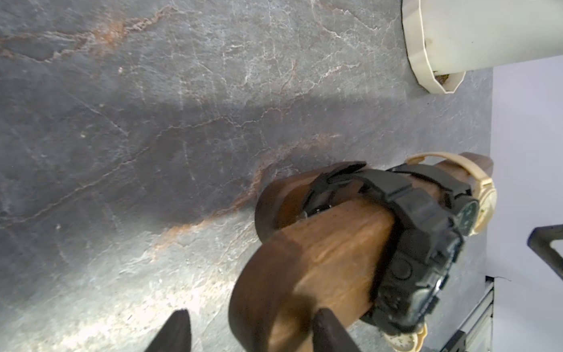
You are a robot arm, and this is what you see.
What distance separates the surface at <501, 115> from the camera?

602 mm.

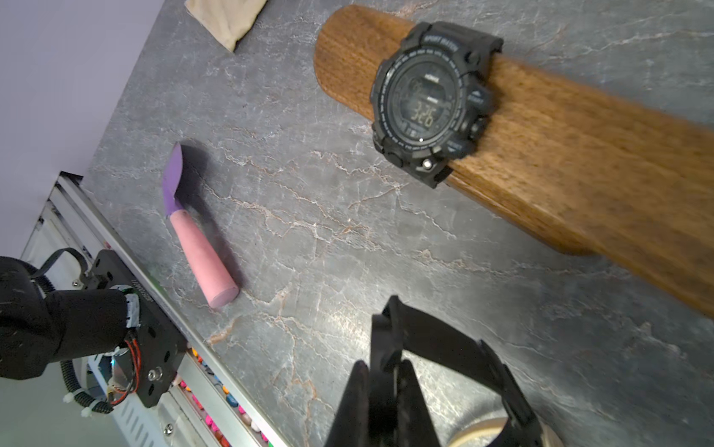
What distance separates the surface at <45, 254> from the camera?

456 mm.

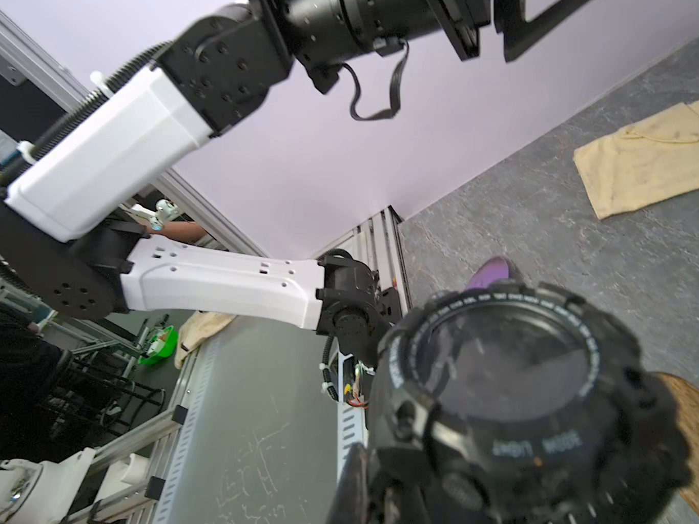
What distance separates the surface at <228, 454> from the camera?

555 mm.

